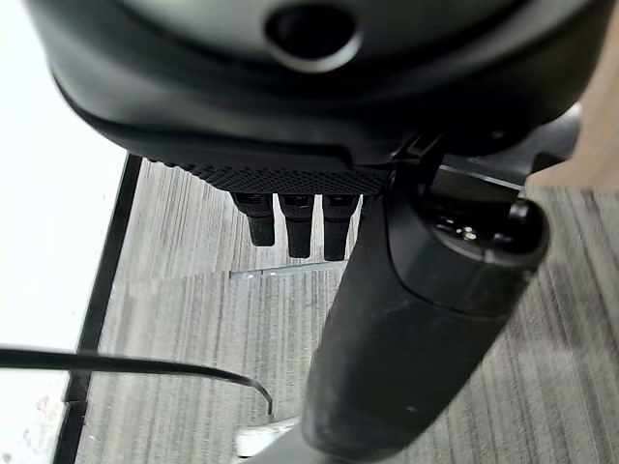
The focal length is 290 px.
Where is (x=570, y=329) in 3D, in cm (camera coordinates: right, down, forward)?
(35.6, 12.4, 42.2)

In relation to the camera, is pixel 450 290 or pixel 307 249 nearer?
pixel 450 290

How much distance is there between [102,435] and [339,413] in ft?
2.388

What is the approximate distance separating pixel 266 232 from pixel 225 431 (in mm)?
518

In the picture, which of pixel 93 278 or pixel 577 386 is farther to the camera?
pixel 93 278

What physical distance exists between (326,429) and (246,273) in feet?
1.756

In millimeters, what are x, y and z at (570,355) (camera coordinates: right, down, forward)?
(348, 157, 411)

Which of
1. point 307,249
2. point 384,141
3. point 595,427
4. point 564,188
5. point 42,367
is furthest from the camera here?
point 564,188

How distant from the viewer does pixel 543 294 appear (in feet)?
1.465

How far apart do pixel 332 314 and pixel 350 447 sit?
0.066 m

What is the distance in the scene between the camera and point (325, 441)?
0.122 m

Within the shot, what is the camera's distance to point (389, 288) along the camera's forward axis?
0.214 feet

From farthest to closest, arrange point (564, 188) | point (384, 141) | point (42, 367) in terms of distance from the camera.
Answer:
point (564, 188) > point (42, 367) > point (384, 141)

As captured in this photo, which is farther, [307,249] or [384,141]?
[307,249]

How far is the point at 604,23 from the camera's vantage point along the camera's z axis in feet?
0.129

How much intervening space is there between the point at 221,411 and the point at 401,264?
0.594 m

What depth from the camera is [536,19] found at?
1.41 inches

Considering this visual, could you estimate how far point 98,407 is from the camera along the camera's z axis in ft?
1.982

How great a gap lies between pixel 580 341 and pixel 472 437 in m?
0.205

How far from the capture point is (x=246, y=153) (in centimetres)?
5.9

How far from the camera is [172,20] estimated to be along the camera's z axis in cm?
4.0

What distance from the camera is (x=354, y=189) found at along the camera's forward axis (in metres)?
0.078

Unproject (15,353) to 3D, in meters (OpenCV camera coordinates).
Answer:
(-0.075, 0.027, 0.070)
